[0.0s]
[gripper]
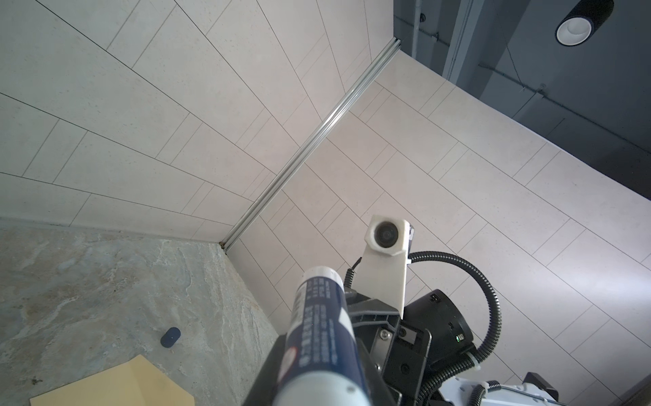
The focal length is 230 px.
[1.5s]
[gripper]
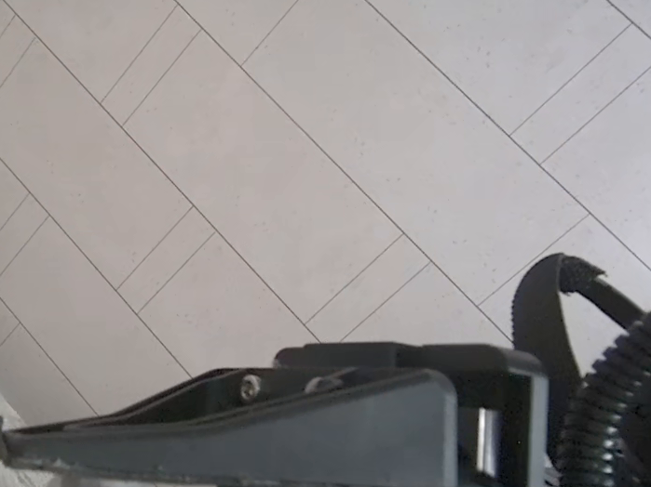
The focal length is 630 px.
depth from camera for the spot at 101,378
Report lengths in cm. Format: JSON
{"estimate_cm": 72.4}
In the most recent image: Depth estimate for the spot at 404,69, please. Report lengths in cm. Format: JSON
{"estimate_cm": 71.5}
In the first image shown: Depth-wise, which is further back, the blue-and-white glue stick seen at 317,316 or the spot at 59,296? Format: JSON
{"estimate": "spot at 59,296"}
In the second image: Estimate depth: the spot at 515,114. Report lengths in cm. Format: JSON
{"estimate_cm": 72.0}
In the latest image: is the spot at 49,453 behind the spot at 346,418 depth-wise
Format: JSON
{"estimate": false}
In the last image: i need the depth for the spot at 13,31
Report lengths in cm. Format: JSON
{"estimate_cm": 70.4}
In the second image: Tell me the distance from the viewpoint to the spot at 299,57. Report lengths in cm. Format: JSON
{"estimate_cm": 71.3}
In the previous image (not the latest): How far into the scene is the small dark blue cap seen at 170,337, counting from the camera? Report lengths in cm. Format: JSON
{"estimate_cm": 43.6}
